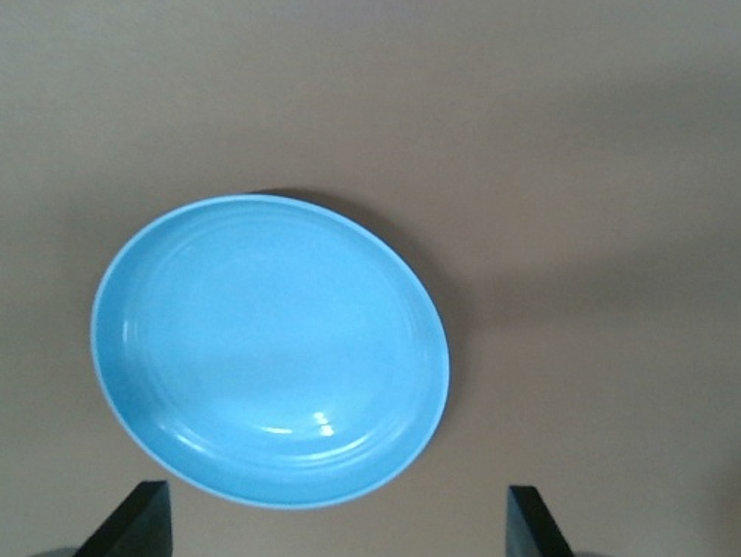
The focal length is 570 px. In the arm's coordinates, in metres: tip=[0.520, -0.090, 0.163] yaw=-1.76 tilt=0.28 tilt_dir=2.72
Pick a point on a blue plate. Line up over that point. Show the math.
Blue plate: at (270, 343)
Going straight down, the gripper lands at: (377, 290)
Offset right in the image ≈ -0.062 m
Offset up in the image ≈ -0.035 m
Image right, in the arm's axes = (cos(yaw), sin(yaw)) = (cos(-1.76), sin(-1.76)) = (-0.188, -0.982)
Image up, in the arm's axes = (-sin(yaw), cos(yaw)) = (0.982, -0.188)
Move = offset right · image right + offset up · image up = -0.062 · (-0.188, -0.982) + (-0.035) · (0.982, -0.188) = (-0.023, 0.067) m
Goal = tip + move = (0.520, -0.090) + (-0.023, 0.067) = (0.497, -0.023) m
Length of the move = √((-0.023)² + 0.067²) = 0.071 m
Already lined up (within 0.02 m)? 0.071 ≥ 0.02, so no
